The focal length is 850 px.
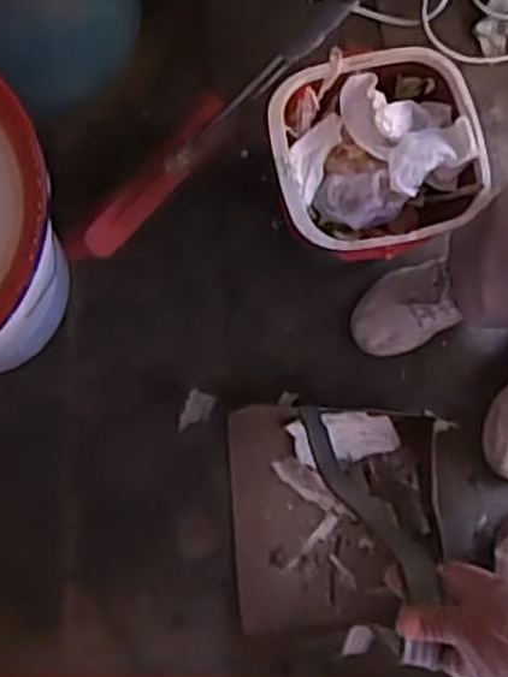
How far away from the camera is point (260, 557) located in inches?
45.13

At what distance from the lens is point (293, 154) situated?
39.13 inches

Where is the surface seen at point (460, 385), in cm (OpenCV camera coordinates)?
(28.9, 6.3, 123.6)

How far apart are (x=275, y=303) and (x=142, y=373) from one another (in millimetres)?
212

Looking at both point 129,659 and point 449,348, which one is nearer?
point 129,659

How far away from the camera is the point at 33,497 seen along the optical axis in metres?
1.155

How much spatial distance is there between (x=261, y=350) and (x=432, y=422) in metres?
0.256

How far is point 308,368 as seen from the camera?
122.6 centimetres

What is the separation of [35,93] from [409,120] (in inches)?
17.78

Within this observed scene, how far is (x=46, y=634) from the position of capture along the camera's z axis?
110.4cm

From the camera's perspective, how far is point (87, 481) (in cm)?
117.4

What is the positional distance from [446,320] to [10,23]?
671 millimetres

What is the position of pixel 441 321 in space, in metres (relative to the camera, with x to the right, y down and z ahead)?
(0.250, -0.025, 1.172)

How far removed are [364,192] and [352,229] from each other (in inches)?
1.79

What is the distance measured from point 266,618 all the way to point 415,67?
2.337ft

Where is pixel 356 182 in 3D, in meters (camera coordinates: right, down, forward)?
(0.122, -0.187, 1.014)

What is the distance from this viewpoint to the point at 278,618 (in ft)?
3.736

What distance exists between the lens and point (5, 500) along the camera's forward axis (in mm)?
1145

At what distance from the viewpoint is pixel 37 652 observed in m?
1.093
